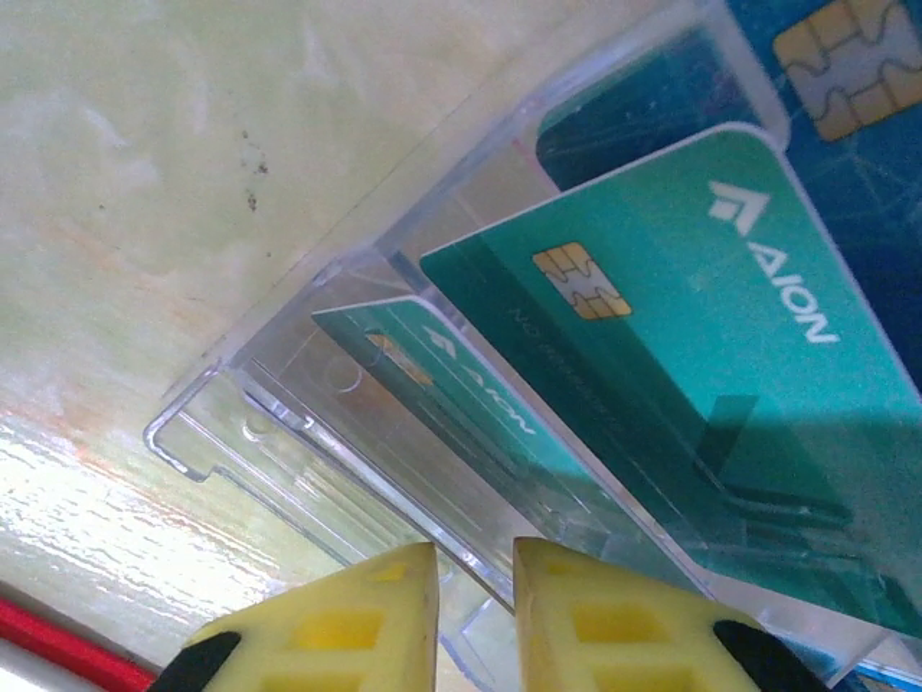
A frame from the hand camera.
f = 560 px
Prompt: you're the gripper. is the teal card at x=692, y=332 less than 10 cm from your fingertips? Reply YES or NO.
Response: YES.

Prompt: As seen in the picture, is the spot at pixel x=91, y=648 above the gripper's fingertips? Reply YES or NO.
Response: NO.

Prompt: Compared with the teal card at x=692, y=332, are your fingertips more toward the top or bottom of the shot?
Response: Bottom.

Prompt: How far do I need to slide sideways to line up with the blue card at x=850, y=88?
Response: Right by 3.0 cm.

